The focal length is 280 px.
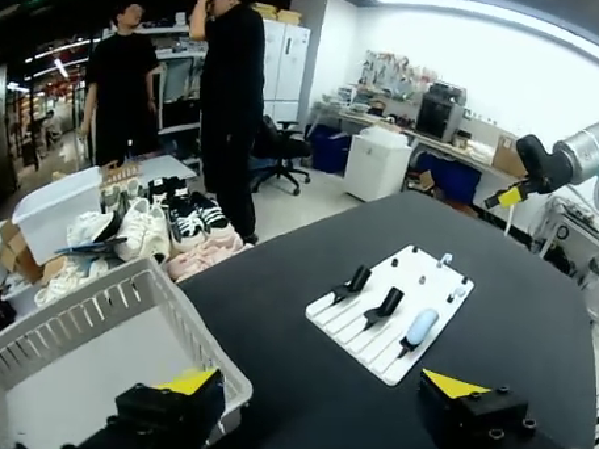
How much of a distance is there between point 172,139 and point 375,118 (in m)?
2.297

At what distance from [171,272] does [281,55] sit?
328.5 centimetres

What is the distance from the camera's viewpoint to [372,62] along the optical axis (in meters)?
3.355

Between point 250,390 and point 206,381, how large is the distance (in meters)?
0.119

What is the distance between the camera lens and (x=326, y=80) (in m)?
3.584

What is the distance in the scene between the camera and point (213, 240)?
2.654 ft

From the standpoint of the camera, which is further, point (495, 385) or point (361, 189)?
point (361, 189)

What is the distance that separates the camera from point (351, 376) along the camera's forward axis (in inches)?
11.13

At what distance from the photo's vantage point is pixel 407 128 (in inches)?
112.89

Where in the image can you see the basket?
[83,349]

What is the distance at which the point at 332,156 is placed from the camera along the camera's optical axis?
10.677ft

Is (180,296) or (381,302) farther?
(381,302)

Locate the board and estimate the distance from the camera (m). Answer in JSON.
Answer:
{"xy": [373, 344], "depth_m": 0.317}

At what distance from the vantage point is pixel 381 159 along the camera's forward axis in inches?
92.14

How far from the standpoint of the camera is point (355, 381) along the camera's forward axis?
0.277 metres

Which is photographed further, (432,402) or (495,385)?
(495,385)

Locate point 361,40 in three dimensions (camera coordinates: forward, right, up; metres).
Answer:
(3.374, 0.821, 2.786)

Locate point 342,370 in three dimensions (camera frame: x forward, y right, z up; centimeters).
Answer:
(28.9, 4.8, -17.0)

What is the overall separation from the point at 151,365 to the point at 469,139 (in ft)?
10.134
